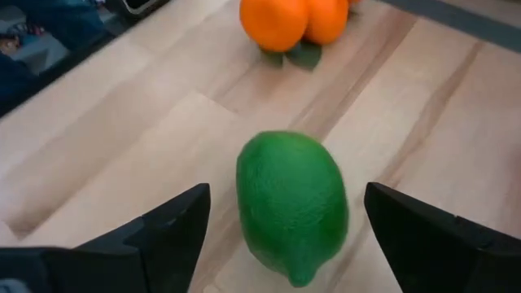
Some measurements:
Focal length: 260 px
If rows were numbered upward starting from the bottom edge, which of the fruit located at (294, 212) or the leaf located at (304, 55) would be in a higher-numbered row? the leaf
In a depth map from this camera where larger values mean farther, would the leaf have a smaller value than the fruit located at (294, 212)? no
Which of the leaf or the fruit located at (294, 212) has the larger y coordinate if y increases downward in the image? the fruit
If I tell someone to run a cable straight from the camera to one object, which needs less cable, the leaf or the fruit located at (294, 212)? the fruit
